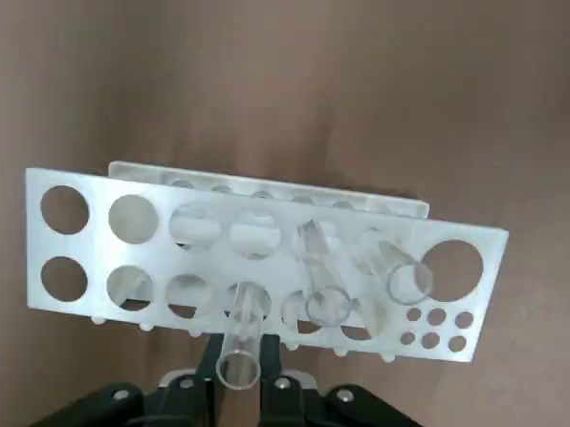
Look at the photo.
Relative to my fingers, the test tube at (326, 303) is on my right.
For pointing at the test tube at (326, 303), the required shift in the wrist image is up.
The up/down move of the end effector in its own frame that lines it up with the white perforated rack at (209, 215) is 6 cm up.
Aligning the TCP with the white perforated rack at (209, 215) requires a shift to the left.
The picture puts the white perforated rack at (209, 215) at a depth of 17 cm.
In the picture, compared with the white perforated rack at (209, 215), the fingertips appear lower.
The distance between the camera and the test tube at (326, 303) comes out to 17 cm.
